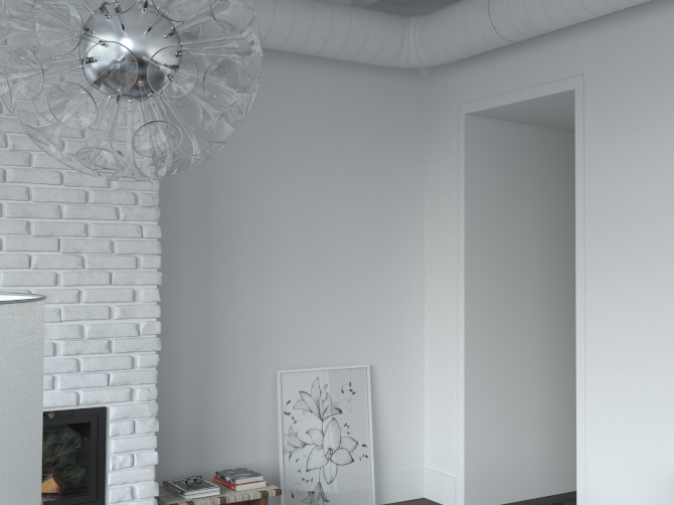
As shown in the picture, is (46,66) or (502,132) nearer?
(46,66)

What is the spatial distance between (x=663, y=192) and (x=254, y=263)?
2.31 meters

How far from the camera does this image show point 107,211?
13.7ft

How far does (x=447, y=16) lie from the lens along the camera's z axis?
16.2 ft

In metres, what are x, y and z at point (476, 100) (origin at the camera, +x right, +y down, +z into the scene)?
(0.85, -0.93, 5.41)

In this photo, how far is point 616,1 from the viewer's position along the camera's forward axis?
157 inches

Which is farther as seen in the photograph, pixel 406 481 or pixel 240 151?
pixel 406 481

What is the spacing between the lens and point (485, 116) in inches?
218

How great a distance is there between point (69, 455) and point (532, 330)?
3.00 metres

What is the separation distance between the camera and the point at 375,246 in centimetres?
563

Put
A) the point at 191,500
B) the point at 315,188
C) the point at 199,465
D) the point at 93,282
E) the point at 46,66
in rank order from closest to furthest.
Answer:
the point at 46,66, the point at 93,282, the point at 191,500, the point at 199,465, the point at 315,188

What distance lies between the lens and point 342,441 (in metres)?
5.42

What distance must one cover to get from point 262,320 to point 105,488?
1.41 metres

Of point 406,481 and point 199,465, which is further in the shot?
point 406,481

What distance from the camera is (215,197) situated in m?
5.09

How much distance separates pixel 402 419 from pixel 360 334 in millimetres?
644

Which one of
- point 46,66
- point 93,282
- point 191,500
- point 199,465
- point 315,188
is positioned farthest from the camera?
point 315,188

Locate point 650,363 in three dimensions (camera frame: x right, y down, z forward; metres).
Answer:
(1.50, 0.53, 4.23)

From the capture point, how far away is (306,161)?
17.7ft

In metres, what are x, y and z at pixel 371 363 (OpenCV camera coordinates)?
(0.22, 0.70, 5.61)

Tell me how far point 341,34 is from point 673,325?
236cm

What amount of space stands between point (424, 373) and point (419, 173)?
4.28 feet

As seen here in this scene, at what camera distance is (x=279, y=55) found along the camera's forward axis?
17.4 ft
